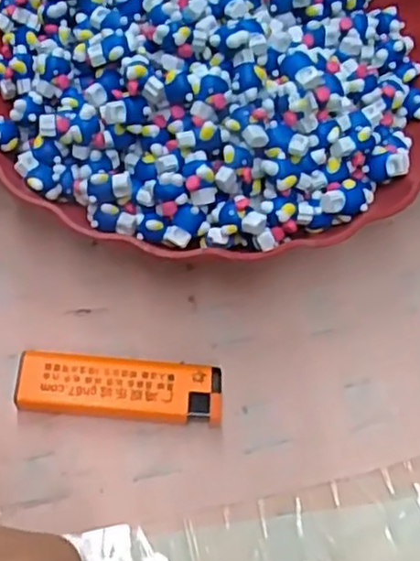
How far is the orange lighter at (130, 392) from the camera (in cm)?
27.7
